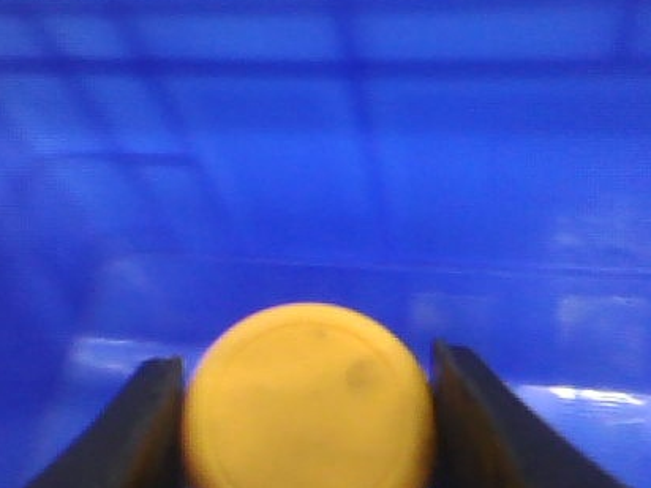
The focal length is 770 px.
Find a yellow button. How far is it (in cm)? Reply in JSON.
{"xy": [308, 422], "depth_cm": 9.7}
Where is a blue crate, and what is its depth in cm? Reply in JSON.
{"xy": [520, 149], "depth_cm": 22.4}
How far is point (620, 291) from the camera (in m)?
0.28
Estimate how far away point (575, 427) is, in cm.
26.7
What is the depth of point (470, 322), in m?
0.29
